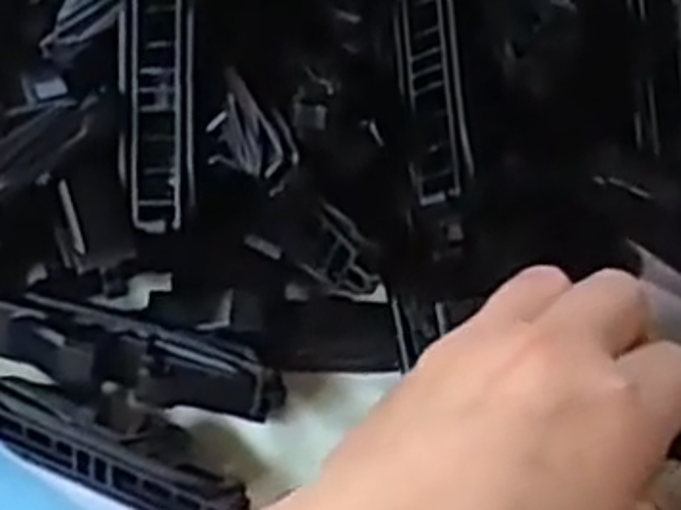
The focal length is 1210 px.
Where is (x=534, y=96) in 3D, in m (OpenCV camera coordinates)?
(0.052, -0.042, 0.321)

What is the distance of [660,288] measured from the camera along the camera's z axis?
1.143ft

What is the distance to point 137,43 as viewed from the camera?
0.315 meters

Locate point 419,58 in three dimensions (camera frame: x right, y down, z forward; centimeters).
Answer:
(2.1, -5.2, 31.9)

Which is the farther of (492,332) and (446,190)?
(446,190)

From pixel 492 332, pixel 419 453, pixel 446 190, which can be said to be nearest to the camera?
pixel 419 453

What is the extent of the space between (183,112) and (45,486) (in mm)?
101

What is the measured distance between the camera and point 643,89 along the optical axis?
332 mm

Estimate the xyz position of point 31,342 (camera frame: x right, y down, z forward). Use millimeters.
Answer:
(-79, 22, 312)

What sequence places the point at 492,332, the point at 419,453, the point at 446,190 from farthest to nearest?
the point at 446,190
the point at 492,332
the point at 419,453

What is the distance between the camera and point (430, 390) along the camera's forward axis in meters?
0.258

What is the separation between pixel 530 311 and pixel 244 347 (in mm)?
78

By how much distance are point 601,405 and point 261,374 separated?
0.096 metres

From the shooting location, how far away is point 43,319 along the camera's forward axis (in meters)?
0.313

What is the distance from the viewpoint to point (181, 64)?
31.4cm

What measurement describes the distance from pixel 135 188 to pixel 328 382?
0.073 meters

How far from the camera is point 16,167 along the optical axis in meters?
0.305

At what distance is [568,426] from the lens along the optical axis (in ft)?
0.795

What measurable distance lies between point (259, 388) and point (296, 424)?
1.6 centimetres

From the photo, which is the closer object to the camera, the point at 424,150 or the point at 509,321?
the point at 509,321

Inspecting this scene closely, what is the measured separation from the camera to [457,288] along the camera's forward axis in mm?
316

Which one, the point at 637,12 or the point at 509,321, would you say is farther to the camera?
the point at 637,12
